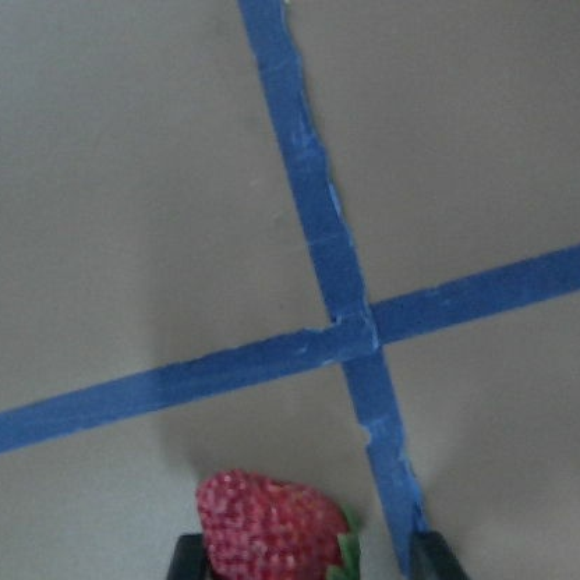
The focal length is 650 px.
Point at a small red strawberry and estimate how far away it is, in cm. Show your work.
Pixel: (280, 543)
Edges: (211, 565), (355, 532)
Span in pixels = √((355 − 211)² + (565 − 532)²) = 148 px
Actual span ≈ 3.3 cm
Distance from the camera = focal length × actual span / span in pixels = 650 × 3.3 / 148 = 14.5 cm
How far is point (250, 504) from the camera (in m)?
0.138
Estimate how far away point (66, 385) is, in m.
0.157
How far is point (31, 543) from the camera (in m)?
0.165
